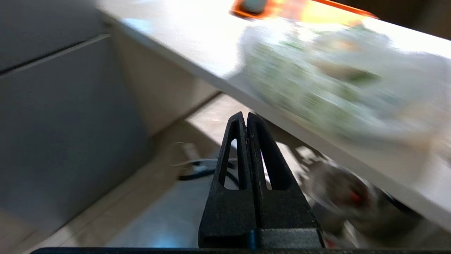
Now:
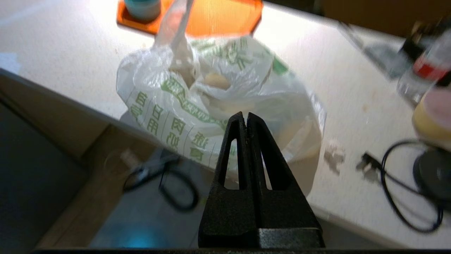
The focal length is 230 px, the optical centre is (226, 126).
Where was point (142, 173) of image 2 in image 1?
[200, 166]
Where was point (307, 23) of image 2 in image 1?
[414, 36]
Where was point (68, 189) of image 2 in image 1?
[134, 161]
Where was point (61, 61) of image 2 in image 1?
[181, 31]
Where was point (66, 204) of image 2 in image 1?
[128, 174]
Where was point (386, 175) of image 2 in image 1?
out of view
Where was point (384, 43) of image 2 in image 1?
out of view
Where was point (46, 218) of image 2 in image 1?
[111, 180]
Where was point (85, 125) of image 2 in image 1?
[164, 110]
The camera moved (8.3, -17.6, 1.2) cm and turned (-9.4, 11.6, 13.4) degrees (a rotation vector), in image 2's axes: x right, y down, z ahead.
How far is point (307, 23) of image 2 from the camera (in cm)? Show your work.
Same point in image 1: (414, 36)
Lens distortion: small
With the camera's turn undone = (414, 36) rotated by (9.4, -11.6, -13.4) degrees = (332, -32)
Shift in y = -32 - 23 = -55 px
Pixels from centre = -32 - 126 = -158 px
Depth = (focal length × move down - pixels from centre × move ahead) / shift = (230 × (-17.6) - (-158) × 1.2) / (-55) = (-4048 - (-189.6)) / (-55) = -3858.4 / (-55) = 70.2 cm
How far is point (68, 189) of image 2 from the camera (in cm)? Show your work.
Same point in image 1: (134, 161)
Lens distortion: small
With the camera's turn undone = (134, 161) rotated by (9.4, -11.6, -13.4) degrees = (85, 153)
Shift in y = 153 - 189 = -36 px
Pixels from centre = 153 - 126 = 27 px
Depth = (focal length × move down - pixels from centre × move ahead) / shift = (230 × (-17.6) - 27 × 1.2) / (-36) = (-4048 - 32.4) / (-36) = -4080.4 / (-36) = 113.3 cm
